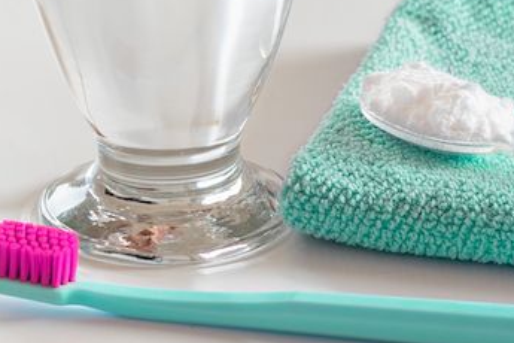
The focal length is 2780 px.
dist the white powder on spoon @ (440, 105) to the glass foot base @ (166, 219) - 71mm
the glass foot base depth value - 653mm
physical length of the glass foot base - 58mm
